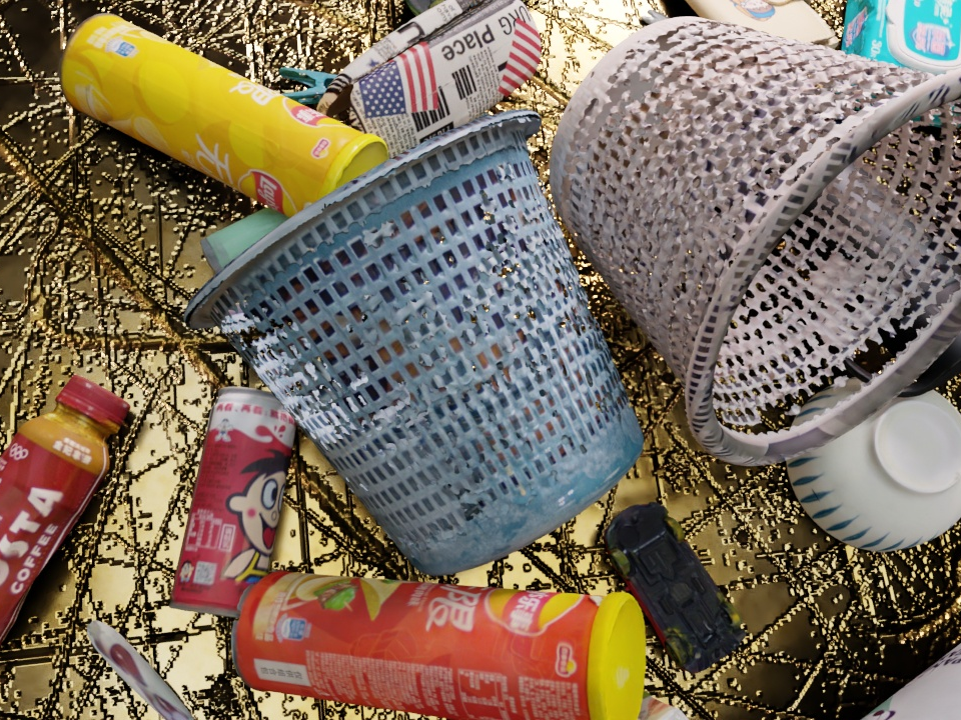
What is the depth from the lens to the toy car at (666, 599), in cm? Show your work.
Edge pixels: (623, 510), (720, 659)
Physical size across the line of sight ≈ 11.1 cm
Size in pixels = √((720 - 623)² + (659 - 510)²) = 178 px
Focal length ≈ 920 px
Distance = focal length × physical size / size in pixels = 920 × 11.1 / 178 = 57.4 cm
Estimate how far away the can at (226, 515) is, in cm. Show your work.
Edge pixels: (263, 391), (214, 614)
Physical size across the line of sight ≈ 13.8 cm
Size in pixels = √((263 - 214)² + (614 - 391)²) = 228 px
Distance = focal length × physical size / size in pixels = 920 × 13.8 / 228 = 55.7 cm
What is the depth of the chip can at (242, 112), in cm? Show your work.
Edge pixels: (63, 52), (346, 182)
Physical size across the line of sight ≈ 20.1 cm
Size in pixels = √((346 - 63)² + (182 - 52)²) = 311 px
Distance = focal length × physical size / size in pixels = 920 × 20.1 / 311 = 59.5 cm
